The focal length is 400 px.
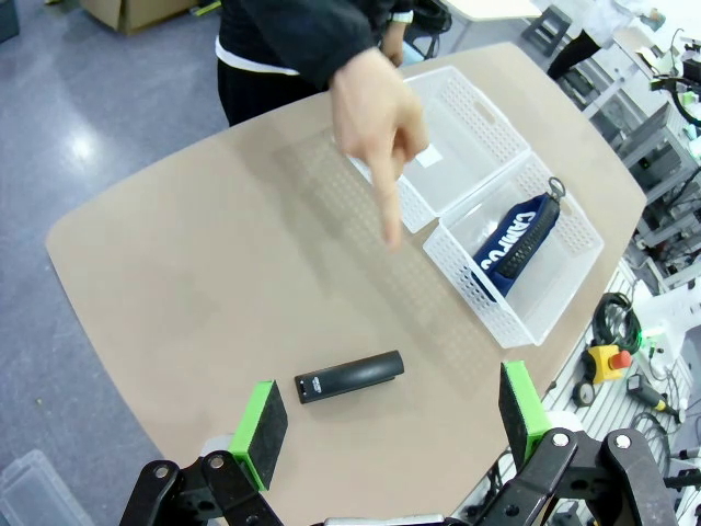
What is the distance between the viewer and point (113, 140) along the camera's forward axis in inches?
56.34

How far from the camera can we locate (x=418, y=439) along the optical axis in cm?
45.4

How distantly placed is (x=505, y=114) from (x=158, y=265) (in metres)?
0.738

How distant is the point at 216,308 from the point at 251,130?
10.70 inches

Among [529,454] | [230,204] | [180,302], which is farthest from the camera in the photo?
[230,204]

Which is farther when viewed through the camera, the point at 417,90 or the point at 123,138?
the point at 123,138

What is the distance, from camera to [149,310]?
0.414m

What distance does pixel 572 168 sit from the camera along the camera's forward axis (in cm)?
78.9

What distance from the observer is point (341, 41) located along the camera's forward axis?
1.098ft

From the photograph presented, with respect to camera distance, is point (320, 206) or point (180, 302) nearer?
point (180, 302)

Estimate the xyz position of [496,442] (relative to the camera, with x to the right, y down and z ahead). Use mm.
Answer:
(198, 236, 481)

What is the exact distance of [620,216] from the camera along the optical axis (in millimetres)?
793

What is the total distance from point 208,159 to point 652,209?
9.118ft

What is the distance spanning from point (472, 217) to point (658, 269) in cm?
241.3

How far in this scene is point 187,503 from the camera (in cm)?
8.9

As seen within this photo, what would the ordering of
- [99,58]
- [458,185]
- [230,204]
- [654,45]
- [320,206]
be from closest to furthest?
[230,204]
[320,206]
[458,185]
[99,58]
[654,45]

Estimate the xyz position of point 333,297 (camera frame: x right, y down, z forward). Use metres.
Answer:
(-0.022, 0.036, 0.492)

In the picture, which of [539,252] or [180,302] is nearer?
[180,302]

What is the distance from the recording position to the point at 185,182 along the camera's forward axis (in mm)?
488

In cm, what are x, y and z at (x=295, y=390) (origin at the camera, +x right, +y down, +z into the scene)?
(-6.4, 13.8, 43.4)

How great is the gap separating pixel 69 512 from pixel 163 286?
112.7 cm

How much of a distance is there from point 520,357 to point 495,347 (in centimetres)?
5.1

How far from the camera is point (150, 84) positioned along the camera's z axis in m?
1.597
